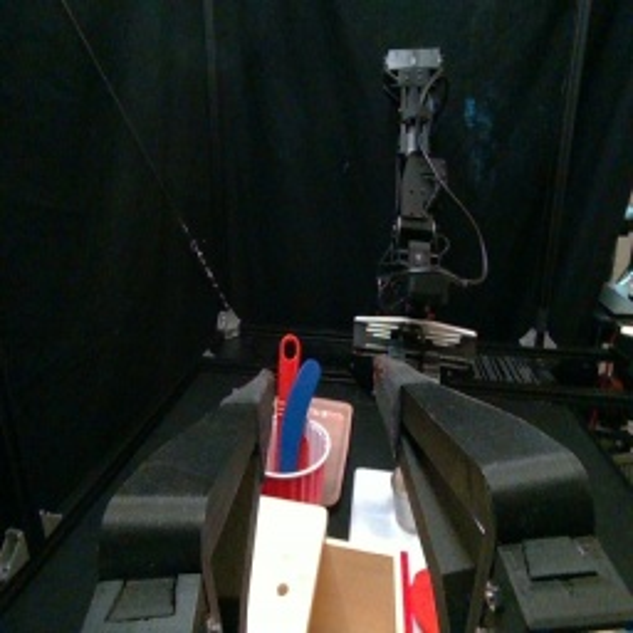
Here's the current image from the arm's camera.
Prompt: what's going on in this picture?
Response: a black two-fingered gripper is reaching over a dark table with a cup of utensils and some boards and trays, with another robot arm against black curtains behind it.

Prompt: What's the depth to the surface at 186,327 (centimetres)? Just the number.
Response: 80.5

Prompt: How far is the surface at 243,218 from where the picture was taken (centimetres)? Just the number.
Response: 94.8

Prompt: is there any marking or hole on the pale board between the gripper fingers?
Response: yeah, there's a small round brownish spot that looks like a hole near its lower part.

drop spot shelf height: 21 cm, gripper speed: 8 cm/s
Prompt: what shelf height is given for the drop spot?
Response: 21 cm

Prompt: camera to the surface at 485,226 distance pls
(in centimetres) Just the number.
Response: 88.0

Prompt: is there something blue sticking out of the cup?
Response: yes, a blue handle-like thing is sticking up out of it.

